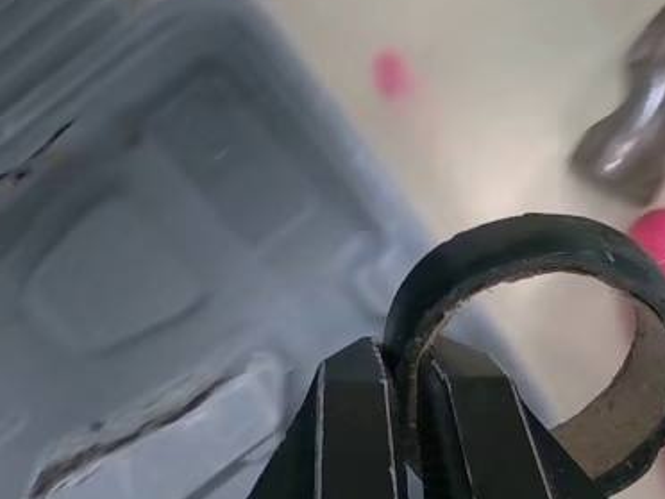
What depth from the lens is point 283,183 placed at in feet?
0.472

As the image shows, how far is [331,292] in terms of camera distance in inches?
5.85

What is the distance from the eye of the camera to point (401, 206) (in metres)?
0.149

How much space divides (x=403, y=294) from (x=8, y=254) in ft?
0.297

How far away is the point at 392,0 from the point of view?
148mm

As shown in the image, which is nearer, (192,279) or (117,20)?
(117,20)

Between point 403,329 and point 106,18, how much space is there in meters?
0.076

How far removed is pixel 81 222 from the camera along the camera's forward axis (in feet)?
0.465

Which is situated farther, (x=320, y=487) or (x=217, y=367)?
(x=217, y=367)

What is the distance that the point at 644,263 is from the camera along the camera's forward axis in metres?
0.080

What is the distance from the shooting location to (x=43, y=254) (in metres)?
0.141

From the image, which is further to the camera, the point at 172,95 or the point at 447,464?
the point at 172,95

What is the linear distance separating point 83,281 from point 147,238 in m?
0.016

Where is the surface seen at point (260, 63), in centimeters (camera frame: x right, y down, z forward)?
(-1.4, -3.5, 13.7)

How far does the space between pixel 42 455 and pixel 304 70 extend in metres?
0.098

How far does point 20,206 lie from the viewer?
0.135 m

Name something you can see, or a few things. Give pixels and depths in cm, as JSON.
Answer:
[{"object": "black tape roll", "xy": [560, 254], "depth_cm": 7.8}]

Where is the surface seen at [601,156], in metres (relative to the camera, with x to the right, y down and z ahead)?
(0.055, -0.019, 0.144)
